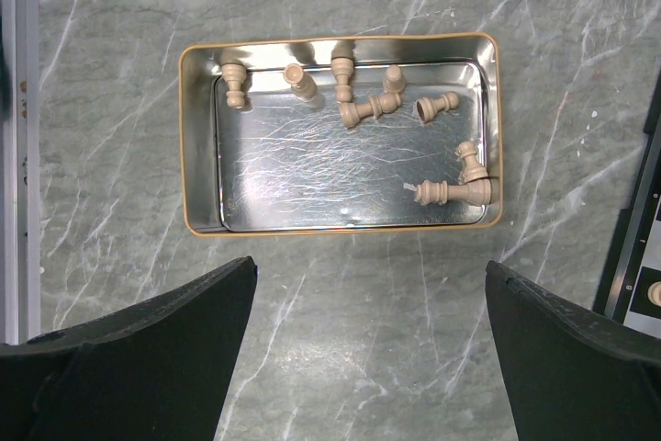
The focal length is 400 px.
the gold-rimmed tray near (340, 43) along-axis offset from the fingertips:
15.2cm
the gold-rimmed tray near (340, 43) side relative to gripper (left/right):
left
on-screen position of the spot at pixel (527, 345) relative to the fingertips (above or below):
below
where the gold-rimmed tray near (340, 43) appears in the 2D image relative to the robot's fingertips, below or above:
above
